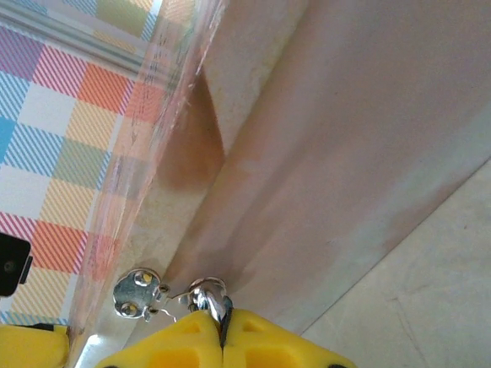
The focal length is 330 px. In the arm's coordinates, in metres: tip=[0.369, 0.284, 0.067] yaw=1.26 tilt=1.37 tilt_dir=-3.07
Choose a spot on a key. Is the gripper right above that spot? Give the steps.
Key: at (211, 295)
Going straight down, the gripper lands at: (362, 353)
Gap right in the picture ≈ 0.001 m
Gap up in the picture ≈ 0.009 m
Picture right, in the arm's axes = (cos(yaw), sin(yaw)) = (cos(1.26), sin(1.26)) = (0.306, 0.952)
Picture up, in the arm's axes = (-sin(yaw), cos(yaw)) = (-0.952, 0.306)
Move = gap right × picture right + gap up × picture up = 0.001 × (0.306, 0.952) + 0.009 × (-0.952, 0.306) = (-0.008, 0.004) m
New position = tip + move = (0.369, 0.284) + (-0.008, 0.004) = (0.361, 0.288) m
Distance to move = √((-0.008)² + 0.004²) = 0.009 m
Lined up (within 0.02 m)? 0.009 < 0.02, so yes
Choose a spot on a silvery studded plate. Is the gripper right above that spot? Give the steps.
Silvery studded plate: at (137, 293)
Going straight down, the gripper lands at: (362, 353)
Gap right in the picture ≈ -0.012 m
Gap up in the picture ≈ 0.011 m
Picture right, in the arm's axes = (cos(yaw), sin(yaw)) = (cos(1.26), sin(1.26)) = (0.306, 0.952)
Picture up, in the arm's axes = (-sin(yaw), cos(yaw)) = (-0.952, 0.306)
Move = gap right × picture right + gap up × picture up = -0.012 × (0.306, 0.952) + 0.011 × (-0.952, 0.306) = (-0.014, -0.008) m
New position = tip + move = (0.369, 0.284) + (-0.014, -0.008) = (0.355, 0.276) m
Distance to move = √((-0.014)² + (-0.008)²) = 0.016 m
Lined up (within 0.02 m)? 0.016 < 0.02, so yes
